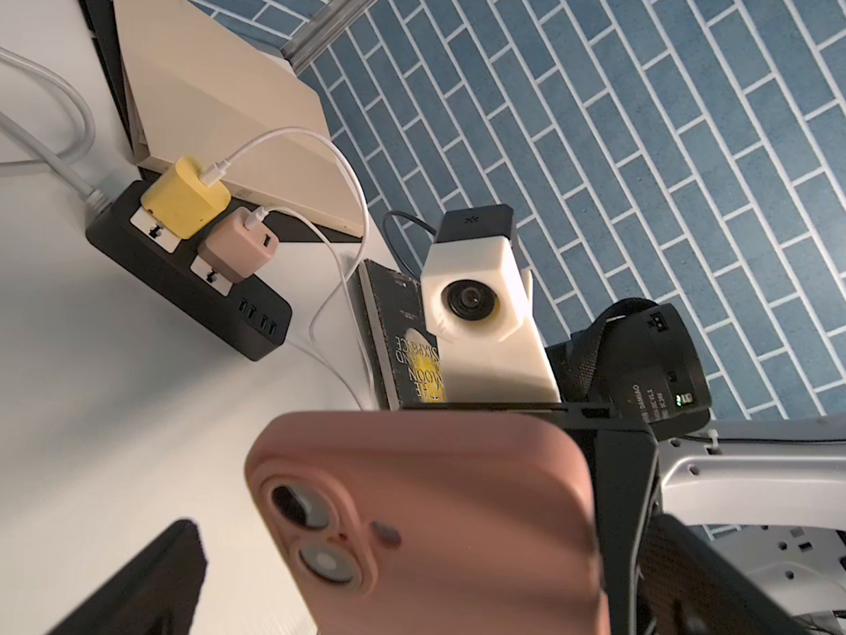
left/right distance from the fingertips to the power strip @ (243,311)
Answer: left: 14.2 cm
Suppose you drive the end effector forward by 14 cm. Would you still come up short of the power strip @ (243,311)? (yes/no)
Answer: yes
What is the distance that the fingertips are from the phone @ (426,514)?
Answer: 0.7 cm
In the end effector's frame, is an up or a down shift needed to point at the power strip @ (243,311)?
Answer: down
